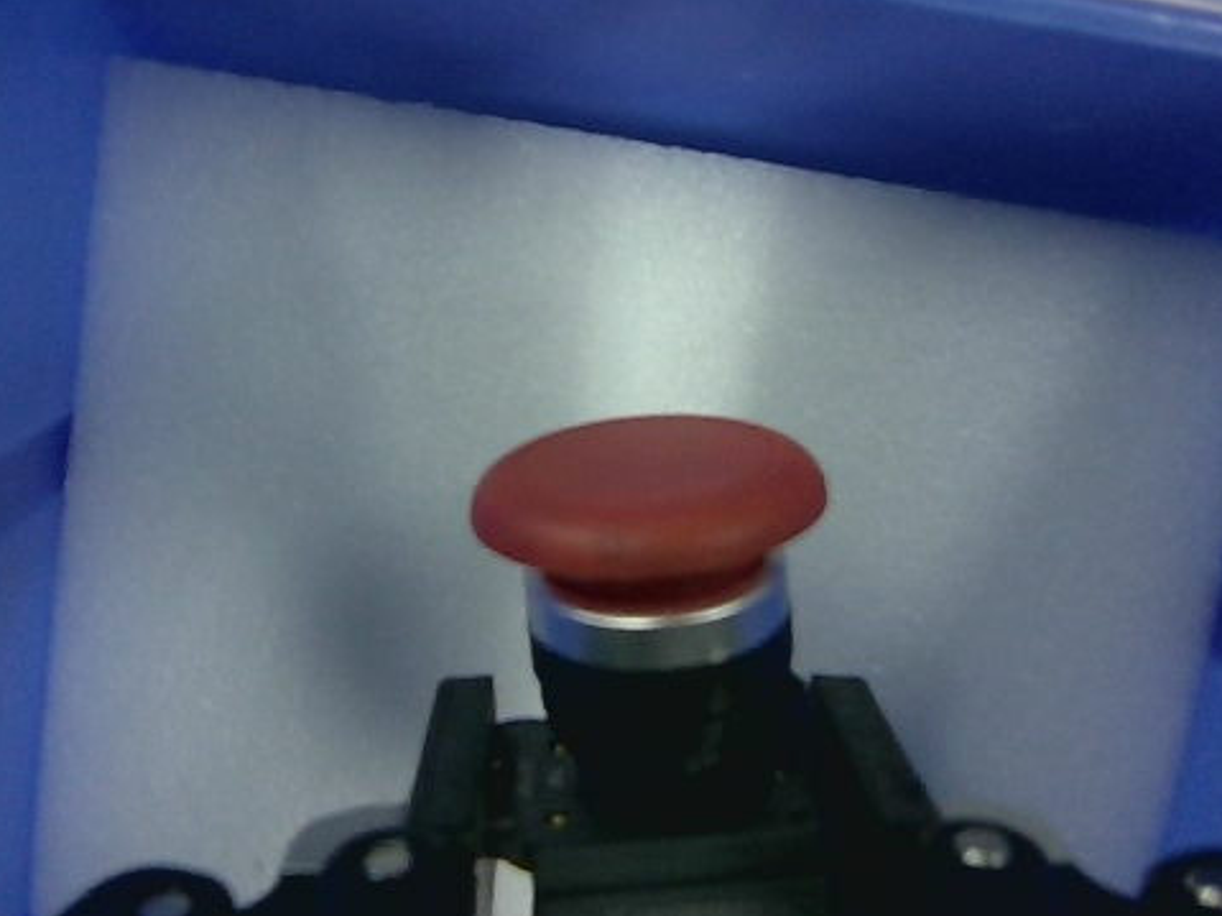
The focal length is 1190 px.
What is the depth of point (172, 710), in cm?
18.2
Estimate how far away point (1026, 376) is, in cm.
17.8
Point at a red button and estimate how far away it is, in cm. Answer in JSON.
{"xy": [641, 514], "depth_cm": 12.8}
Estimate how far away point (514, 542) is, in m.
0.132
